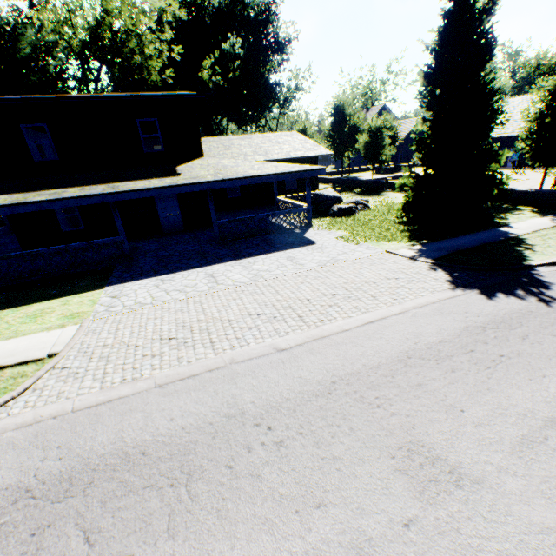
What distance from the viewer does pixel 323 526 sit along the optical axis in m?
2.96

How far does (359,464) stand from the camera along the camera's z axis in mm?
3512

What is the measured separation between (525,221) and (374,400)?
42.0 feet

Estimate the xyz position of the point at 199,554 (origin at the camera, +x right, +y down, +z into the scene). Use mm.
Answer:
(-801, 2819, 2832)

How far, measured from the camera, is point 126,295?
8.93m

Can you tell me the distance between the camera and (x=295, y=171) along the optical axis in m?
13.1

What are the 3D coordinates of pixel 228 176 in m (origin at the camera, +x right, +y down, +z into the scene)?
(-2.18, -4.50, 12.35)

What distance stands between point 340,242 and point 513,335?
736 centimetres

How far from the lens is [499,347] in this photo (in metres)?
5.19

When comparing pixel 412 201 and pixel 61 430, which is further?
pixel 412 201

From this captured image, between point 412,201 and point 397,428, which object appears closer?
point 397,428

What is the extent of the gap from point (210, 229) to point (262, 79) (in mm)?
40982

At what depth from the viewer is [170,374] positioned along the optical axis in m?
5.31

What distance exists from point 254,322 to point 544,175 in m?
18.5

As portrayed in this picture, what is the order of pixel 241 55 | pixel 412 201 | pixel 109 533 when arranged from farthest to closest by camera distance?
pixel 241 55 → pixel 412 201 → pixel 109 533

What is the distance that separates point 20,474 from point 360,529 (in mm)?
4438

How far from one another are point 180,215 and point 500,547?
1740cm

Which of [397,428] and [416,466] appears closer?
[416,466]

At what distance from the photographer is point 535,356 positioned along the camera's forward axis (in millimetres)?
4914

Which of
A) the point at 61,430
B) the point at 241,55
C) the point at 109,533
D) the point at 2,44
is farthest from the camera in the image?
the point at 241,55

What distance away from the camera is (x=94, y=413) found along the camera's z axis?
15.1ft

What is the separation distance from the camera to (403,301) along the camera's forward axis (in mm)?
6988

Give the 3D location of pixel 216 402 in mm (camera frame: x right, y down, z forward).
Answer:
(-1013, 2062, 4598)
